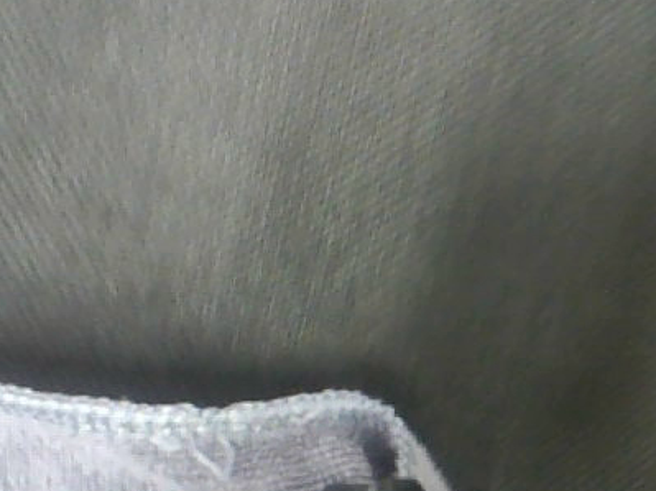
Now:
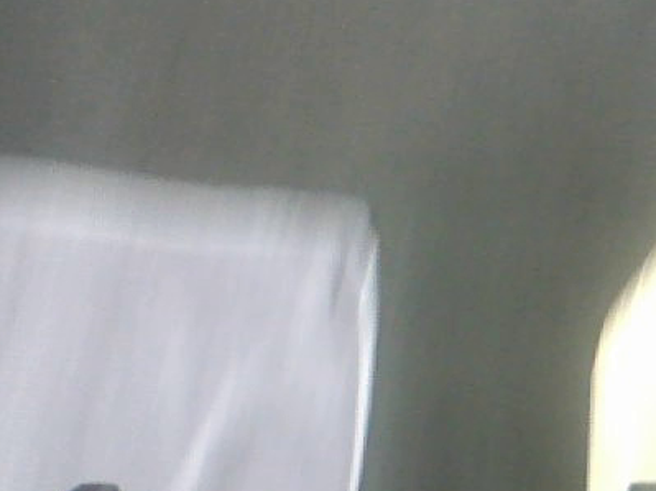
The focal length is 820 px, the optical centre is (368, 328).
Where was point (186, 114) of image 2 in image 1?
out of view
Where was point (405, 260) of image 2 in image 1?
out of view
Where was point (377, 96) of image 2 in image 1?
out of view
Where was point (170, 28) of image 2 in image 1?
out of view
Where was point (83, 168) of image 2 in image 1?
out of view
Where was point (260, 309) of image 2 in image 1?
out of view
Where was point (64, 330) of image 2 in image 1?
out of view
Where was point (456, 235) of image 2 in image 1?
out of view
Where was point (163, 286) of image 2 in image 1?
out of view
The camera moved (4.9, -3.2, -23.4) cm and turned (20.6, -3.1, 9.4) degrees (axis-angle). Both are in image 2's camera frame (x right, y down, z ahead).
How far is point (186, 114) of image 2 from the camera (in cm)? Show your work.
In image 1: out of view, so can't triangulate
Estimated depth: about 44.9 cm
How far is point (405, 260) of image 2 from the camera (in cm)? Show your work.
In image 1: out of view, so can't triangulate
Estimated depth: about 43.0 cm
